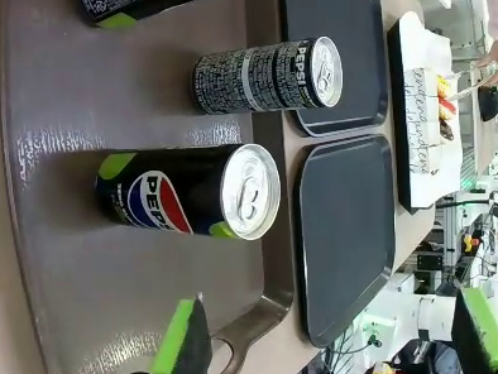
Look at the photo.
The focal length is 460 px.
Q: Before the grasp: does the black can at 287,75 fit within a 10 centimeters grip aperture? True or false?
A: True
